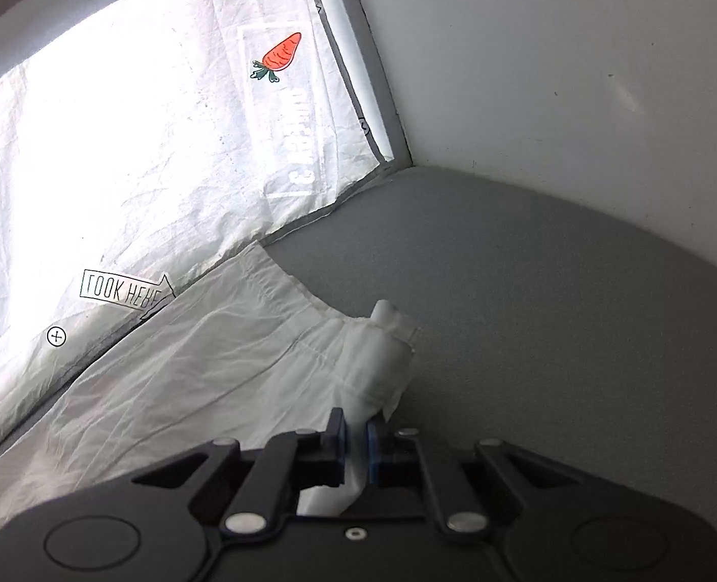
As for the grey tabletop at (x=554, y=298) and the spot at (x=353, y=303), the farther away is the spot at (x=353, y=303).
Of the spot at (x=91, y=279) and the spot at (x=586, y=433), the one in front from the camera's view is the spot at (x=586, y=433).
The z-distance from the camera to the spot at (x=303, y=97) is 39.2 centimeters.
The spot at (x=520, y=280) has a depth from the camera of 26.0 centimeters.
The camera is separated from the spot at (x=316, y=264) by 37.1 centimeters.
